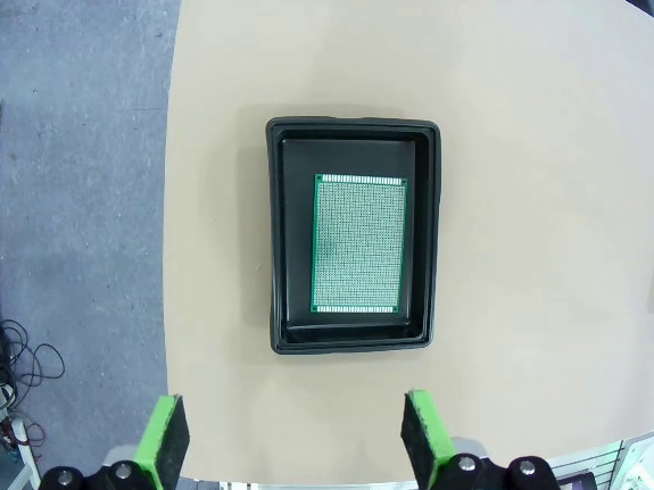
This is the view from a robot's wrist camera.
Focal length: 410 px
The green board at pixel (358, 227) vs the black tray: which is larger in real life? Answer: The black tray.
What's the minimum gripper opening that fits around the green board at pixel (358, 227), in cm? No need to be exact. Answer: Approximately 8 cm.
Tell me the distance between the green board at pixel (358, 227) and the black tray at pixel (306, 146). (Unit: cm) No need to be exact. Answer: Approximately 8 cm.
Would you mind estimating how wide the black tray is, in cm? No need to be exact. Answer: Approximately 13 cm.
